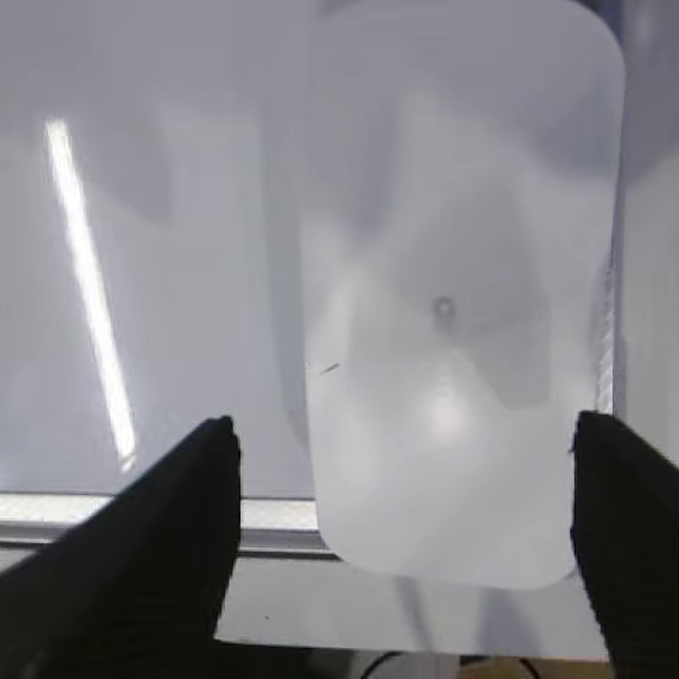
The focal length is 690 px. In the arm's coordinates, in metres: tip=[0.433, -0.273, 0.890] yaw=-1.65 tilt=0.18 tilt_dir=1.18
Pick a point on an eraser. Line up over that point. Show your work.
Eraser: at (456, 283)
Spot straight below the gripper: (420, 391)
Error right in the image ≈ 0.007 m
Error up in the image ≈ 0.024 m
Image right, in the arm's axes = (cos(yaw), sin(yaw)) = (cos(-1.65), sin(-1.65)) = (-0.079, -0.997)
Image up, in the arm's axes = (-sin(yaw), cos(yaw)) = (0.997, -0.079)
Move = error right × image right + error up × image up = 0.007 × (-0.079, -0.997) + 0.024 × (0.997, -0.079) = (0.023, -0.009) m
New position = tip + move = (0.433, -0.273) + (0.023, -0.009) = (0.456, -0.282) m
Distance to move = √(0.023² + (-0.009)²) = 0.025 m
Lined up before the move (within 0.02 m)? 0.025 ≥ 0.02, so no
